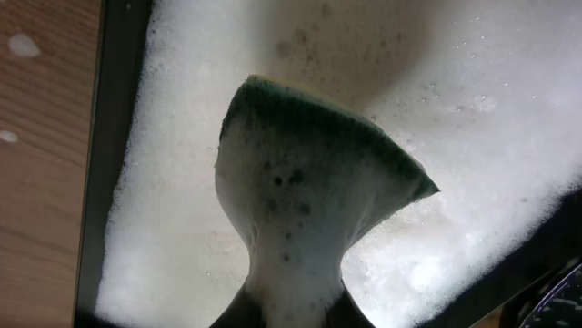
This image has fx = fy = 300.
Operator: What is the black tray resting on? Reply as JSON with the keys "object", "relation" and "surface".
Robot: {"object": "black tray", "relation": "on", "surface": "brown wooden surface"}
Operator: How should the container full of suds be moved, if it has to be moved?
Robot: Slowly and level, to avoid spills.
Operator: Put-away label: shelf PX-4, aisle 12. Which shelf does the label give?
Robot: Shelf PX-4
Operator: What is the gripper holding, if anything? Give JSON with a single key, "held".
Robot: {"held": "foam-covered sponge"}
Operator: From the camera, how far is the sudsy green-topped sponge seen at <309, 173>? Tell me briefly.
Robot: Close to 7.1 centimetres.
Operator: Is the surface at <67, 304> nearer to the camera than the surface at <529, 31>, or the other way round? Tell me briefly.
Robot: Pretty sure it's the surface at <529, 31>.
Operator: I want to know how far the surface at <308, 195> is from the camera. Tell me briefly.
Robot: It's about 7.1 centimetres away.
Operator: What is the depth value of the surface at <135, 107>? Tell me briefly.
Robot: Maybe 11.4 centimetres.
